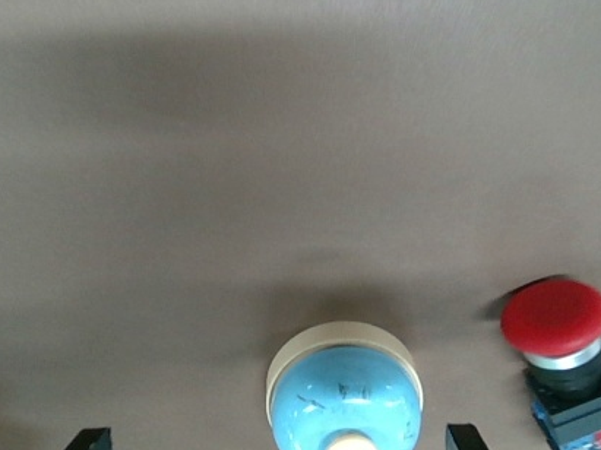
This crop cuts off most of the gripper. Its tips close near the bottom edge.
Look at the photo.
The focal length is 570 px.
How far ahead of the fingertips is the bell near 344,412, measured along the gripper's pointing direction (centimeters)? Close to 3.8 cm.
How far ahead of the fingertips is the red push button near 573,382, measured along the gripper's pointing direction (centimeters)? Close to 4.2 cm.
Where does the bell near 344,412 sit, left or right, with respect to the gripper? Hmm, right.
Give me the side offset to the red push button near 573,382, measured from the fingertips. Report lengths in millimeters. Estimate: 106 mm to the right.
